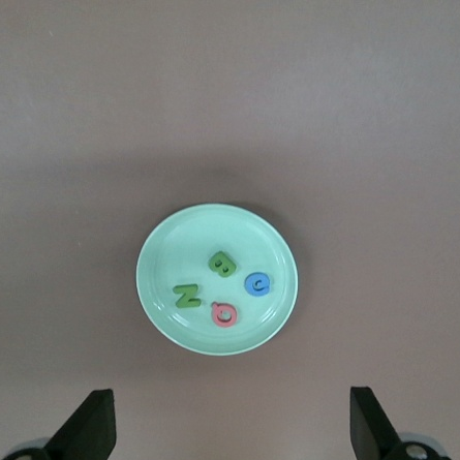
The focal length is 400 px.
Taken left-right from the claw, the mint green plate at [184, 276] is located 8 centimeters to the left.
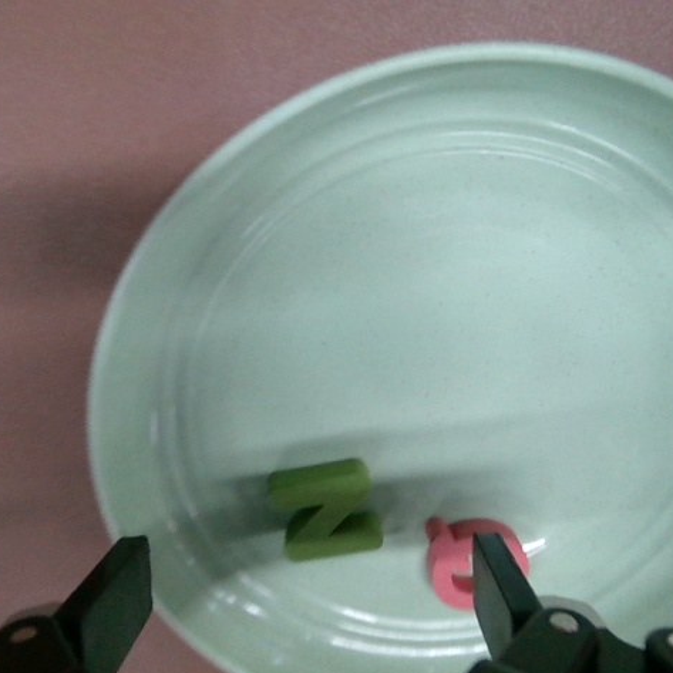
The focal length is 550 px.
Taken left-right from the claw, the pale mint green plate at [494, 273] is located 5 centimeters to the right.
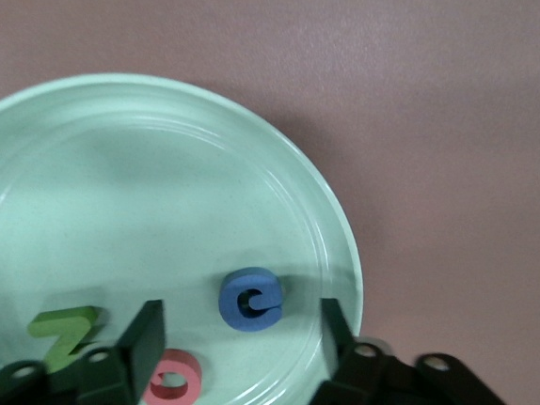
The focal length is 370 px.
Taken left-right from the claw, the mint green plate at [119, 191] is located 6 centimeters to the left.
